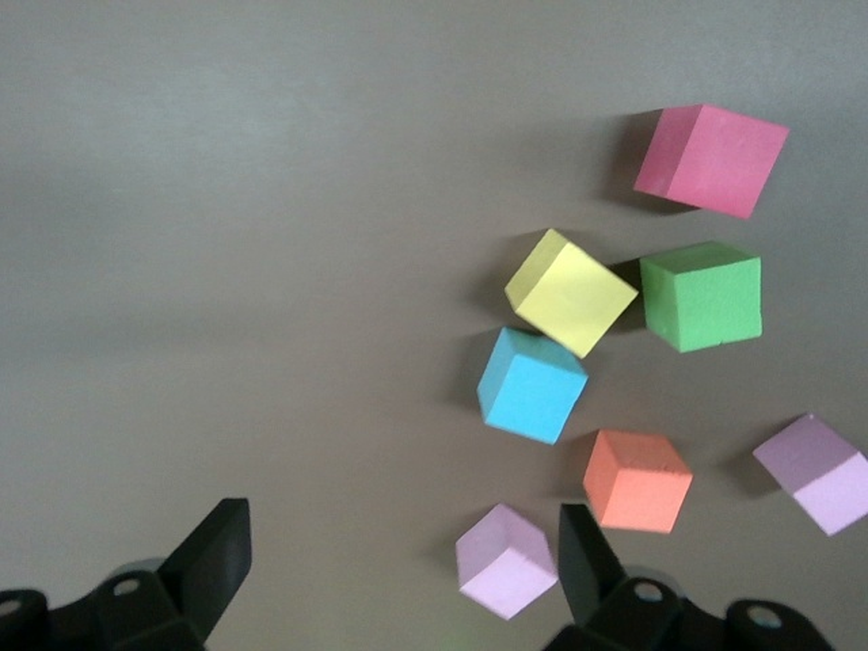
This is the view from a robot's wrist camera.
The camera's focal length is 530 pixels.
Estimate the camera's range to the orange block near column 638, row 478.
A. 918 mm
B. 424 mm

B.

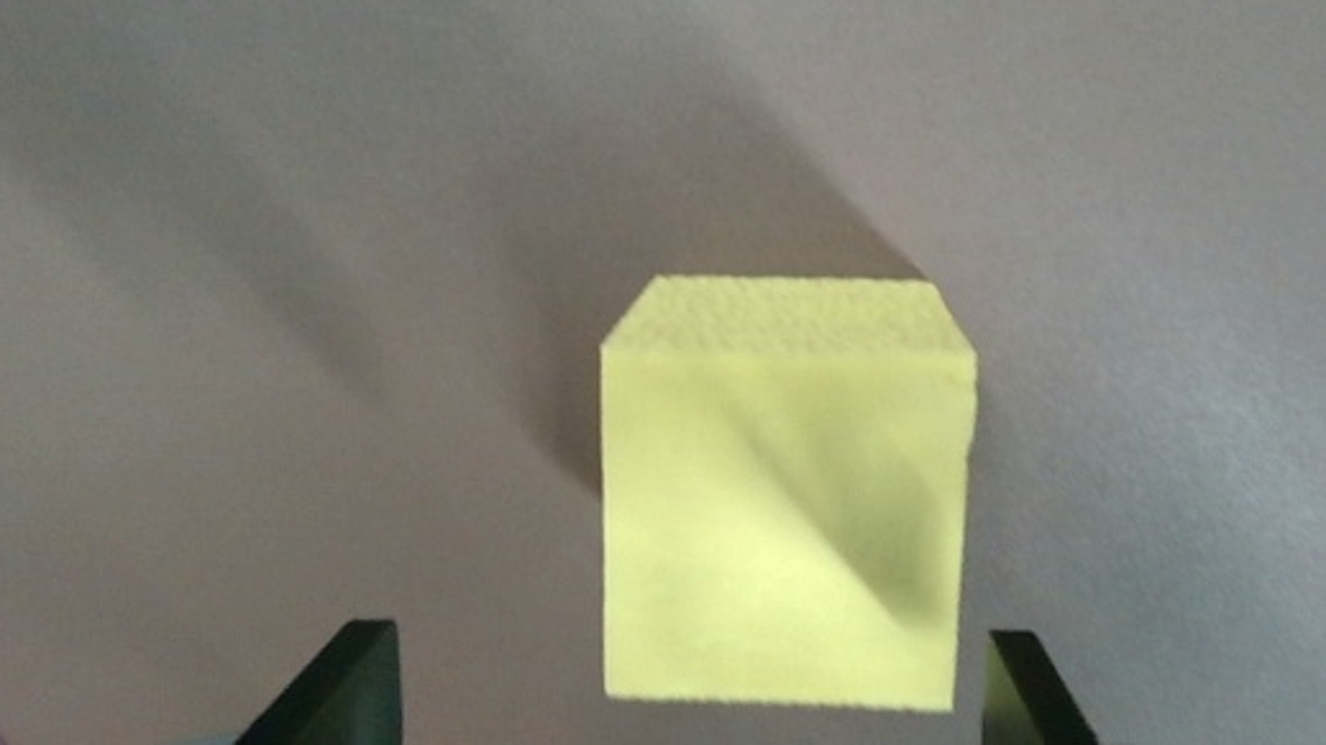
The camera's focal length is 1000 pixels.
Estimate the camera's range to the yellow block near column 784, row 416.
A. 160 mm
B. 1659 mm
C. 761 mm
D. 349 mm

A.

